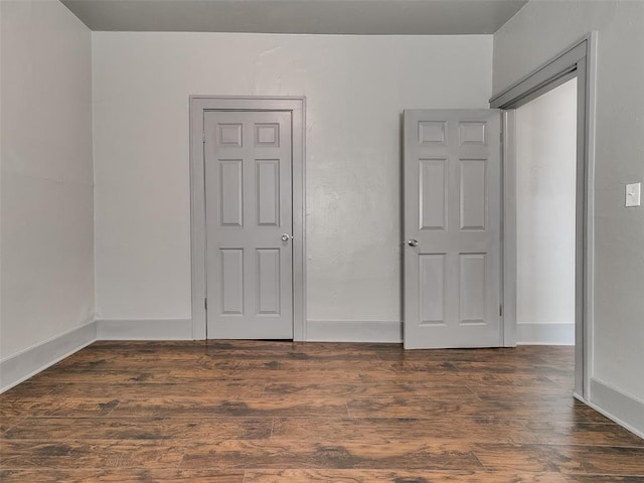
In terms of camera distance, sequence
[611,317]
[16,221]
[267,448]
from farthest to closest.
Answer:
[16,221] > [611,317] > [267,448]

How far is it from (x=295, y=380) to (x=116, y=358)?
60.1 inches

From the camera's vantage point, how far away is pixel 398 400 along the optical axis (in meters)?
2.49

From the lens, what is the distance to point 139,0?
10.6 ft

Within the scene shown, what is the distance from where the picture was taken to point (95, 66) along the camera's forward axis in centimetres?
379

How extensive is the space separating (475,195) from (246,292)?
223 centimetres

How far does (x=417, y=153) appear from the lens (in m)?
3.59

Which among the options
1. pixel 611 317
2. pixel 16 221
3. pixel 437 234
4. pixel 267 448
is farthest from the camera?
pixel 437 234

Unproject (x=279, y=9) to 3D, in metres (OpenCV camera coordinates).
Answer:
(-0.34, -1.86, 3.36)

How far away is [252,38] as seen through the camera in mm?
3799

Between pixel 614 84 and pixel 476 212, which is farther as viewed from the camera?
pixel 476 212

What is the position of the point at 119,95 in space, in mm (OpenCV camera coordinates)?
(-1842, -1330, 3795)

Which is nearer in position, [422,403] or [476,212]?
[422,403]

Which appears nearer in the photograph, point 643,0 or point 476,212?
point 643,0

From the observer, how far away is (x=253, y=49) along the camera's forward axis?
150 inches

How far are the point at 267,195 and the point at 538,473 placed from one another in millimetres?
2891

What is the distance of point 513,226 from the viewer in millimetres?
3662

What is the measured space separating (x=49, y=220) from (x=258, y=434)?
2.32 m

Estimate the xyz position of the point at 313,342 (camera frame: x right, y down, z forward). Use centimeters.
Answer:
(-8, 92, 381)

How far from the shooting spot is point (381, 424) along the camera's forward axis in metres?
2.19

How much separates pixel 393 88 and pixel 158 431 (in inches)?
129

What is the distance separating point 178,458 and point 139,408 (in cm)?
66

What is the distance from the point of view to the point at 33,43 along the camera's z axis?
9.77 feet
